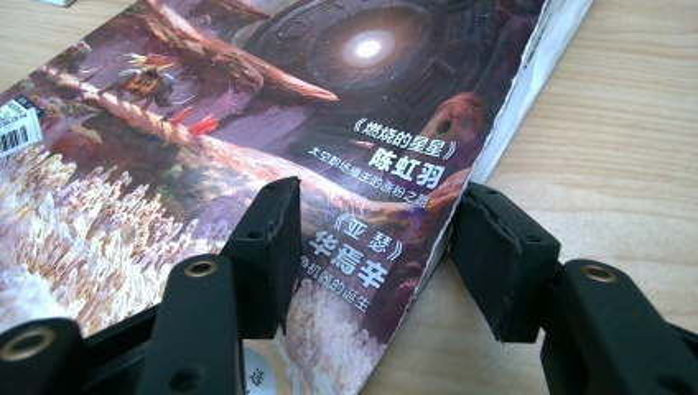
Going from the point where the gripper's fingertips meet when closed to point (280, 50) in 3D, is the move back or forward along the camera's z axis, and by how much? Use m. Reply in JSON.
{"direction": "forward", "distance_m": 0.031}

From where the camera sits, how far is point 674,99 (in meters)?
0.134

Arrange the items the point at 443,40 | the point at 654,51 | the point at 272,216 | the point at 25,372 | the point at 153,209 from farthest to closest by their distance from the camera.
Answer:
the point at 654,51, the point at 443,40, the point at 153,209, the point at 272,216, the point at 25,372

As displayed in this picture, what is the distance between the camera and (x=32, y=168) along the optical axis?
11.9cm

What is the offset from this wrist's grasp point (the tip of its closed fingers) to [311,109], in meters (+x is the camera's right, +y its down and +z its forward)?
(-0.021, -0.036, 0.007)

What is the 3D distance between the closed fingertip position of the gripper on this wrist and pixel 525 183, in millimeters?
53

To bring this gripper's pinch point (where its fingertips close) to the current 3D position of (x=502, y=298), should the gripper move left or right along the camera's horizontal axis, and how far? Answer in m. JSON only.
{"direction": "right", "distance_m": 0.022}

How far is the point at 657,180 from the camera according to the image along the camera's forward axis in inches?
4.66

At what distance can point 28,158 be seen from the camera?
122mm

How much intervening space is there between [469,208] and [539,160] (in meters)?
0.058

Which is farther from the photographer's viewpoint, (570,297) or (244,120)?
(244,120)

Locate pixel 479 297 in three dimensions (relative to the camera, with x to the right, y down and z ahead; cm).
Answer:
(3.0, 2.3, 8.1)

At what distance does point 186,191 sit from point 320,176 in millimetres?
40

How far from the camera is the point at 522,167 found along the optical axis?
12.5 centimetres

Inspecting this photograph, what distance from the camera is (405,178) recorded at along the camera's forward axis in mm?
97

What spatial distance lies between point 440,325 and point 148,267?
0.269 feet

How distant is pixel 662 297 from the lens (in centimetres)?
10.1

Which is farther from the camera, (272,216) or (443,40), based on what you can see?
(443,40)

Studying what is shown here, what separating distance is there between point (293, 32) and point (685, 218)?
15.4 centimetres

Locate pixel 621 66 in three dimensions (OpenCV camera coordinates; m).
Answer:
(0.111, -0.053, 0.144)

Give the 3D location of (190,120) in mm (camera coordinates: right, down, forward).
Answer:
(-56, -27, 127)

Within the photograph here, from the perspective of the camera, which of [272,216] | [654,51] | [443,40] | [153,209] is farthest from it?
[654,51]

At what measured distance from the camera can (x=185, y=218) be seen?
0.101 meters

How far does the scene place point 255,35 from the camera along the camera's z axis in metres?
0.153

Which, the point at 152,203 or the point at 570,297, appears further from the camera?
the point at 152,203

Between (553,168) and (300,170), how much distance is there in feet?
0.286

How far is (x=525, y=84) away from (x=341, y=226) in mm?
74
